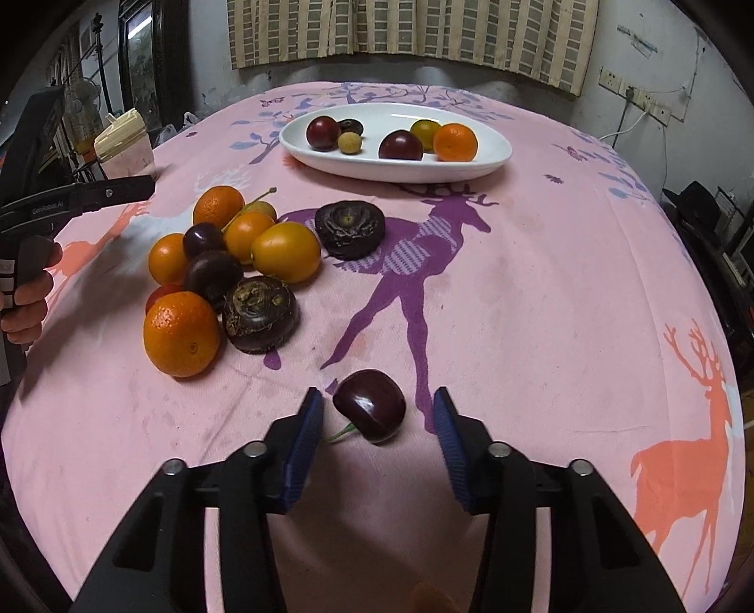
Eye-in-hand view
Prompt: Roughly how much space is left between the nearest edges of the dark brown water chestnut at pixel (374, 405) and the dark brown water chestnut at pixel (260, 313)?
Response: 42 mm

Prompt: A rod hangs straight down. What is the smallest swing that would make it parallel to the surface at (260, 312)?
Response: 78°

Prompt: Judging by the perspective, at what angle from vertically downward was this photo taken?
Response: 38°

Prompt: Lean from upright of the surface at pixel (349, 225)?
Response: 76°

